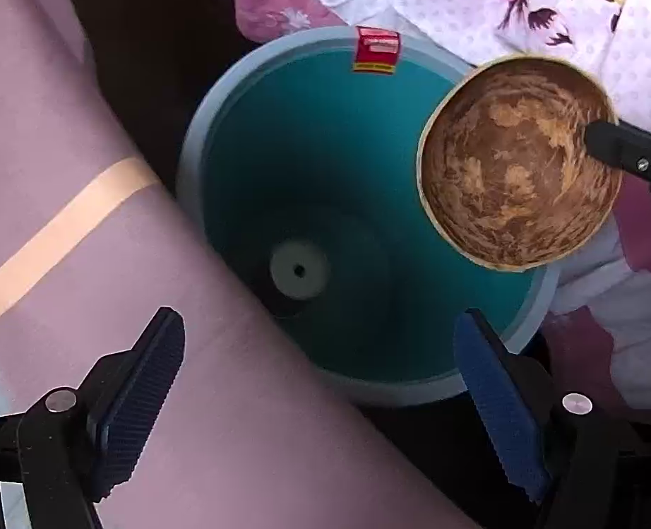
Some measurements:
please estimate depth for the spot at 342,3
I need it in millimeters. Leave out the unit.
416
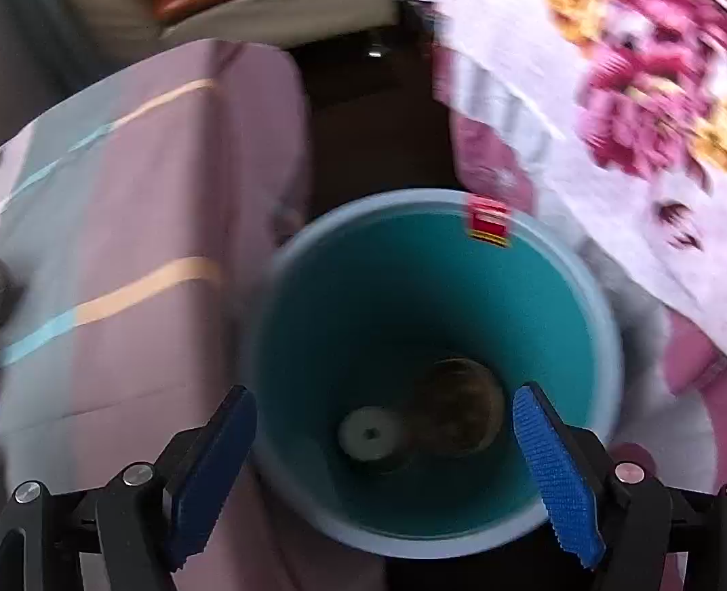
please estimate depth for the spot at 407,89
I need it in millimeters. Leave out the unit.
1062
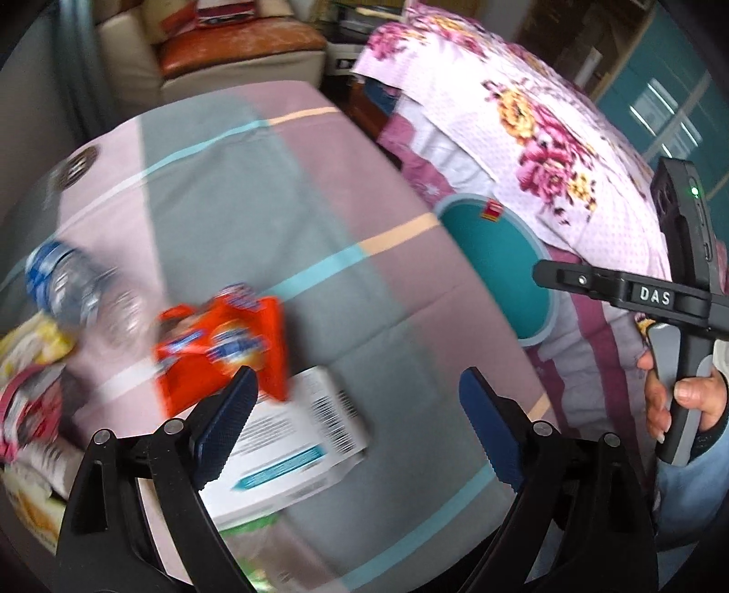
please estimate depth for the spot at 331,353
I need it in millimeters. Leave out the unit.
188
